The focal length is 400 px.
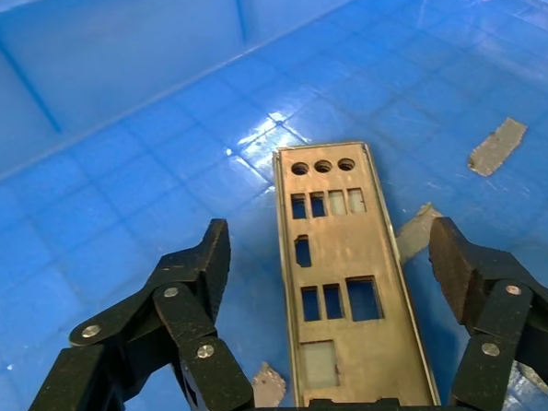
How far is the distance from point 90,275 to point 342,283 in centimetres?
10.0

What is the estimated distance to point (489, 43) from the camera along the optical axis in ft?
0.783

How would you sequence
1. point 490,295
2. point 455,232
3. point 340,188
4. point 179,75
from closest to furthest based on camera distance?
point 490,295 → point 455,232 → point 340,188 → point 179,75

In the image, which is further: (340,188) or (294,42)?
(294,42)

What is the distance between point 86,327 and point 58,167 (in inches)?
4.93

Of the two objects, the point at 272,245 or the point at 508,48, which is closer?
the point at 272,245

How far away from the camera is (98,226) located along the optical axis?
0.179 m

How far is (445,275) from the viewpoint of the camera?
0.449ft

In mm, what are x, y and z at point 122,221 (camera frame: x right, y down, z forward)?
(-66, 7, 180)

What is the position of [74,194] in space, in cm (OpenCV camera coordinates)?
(-9.2, -0.5, 19.2)

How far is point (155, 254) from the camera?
16.8 centimetres

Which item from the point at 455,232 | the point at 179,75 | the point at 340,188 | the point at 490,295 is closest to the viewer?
the point at 490,295

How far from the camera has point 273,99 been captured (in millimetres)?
222

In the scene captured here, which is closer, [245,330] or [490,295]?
[490,295]

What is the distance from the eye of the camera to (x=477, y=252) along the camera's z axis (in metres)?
0.124

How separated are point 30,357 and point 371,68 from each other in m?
0.214

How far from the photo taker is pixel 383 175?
183mm

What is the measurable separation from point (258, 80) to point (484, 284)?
0.169m

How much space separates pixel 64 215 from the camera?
0.185m

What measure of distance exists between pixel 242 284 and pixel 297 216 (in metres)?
0.037

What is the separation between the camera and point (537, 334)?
0.324 ft

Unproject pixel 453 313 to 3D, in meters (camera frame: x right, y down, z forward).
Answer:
(0.066, 0.040, 0.142)

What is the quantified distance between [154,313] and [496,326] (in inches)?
3.50
